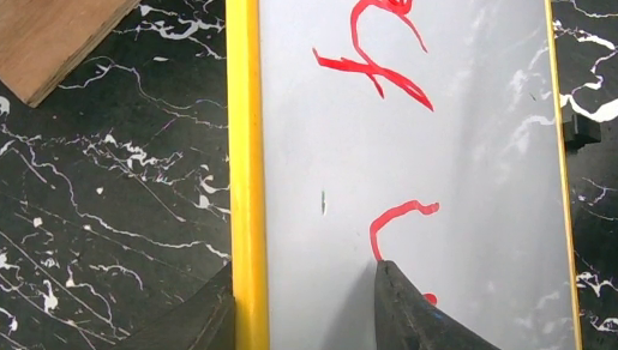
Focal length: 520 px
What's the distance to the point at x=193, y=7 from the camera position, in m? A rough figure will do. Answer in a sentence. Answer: The estimated depth of the point at x=193, y=7 from the camera is 0.38 metres.
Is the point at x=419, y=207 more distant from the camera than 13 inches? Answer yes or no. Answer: no
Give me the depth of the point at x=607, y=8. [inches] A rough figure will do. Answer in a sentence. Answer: Along the camera's viewing axis, the point at x=607, y=8 is 14 inches out.
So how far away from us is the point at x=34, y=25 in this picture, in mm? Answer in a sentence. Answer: Looking through the camera, the point at x=34, y=25 is about 373 millimetres away.
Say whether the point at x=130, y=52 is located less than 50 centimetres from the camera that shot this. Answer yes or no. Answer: yes
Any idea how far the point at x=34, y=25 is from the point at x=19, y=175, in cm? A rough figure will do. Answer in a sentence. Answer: A string stretched from the point at x=34, y=25 to the point at x=19, y=175 would measure 11 centimetres.
